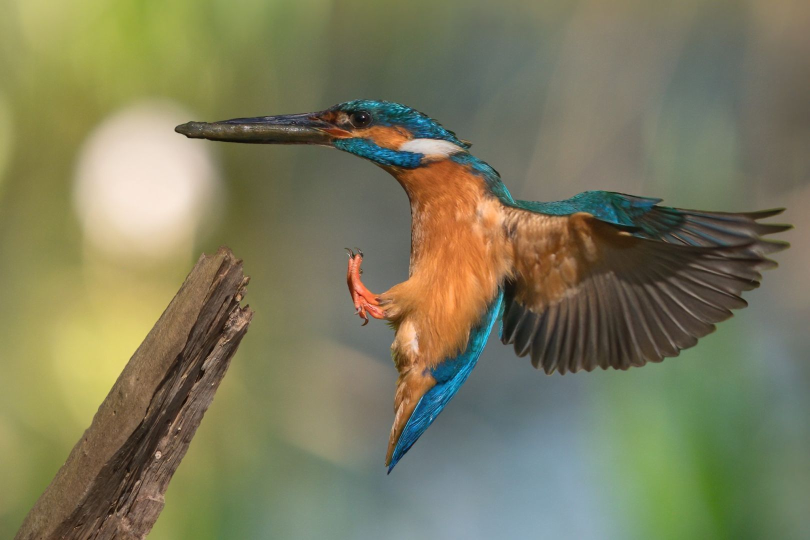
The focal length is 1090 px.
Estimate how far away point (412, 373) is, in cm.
28.5
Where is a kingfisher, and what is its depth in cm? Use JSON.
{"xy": [521, 260], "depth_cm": 28.2}
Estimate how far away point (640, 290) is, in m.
0.28
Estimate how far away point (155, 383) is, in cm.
27.2
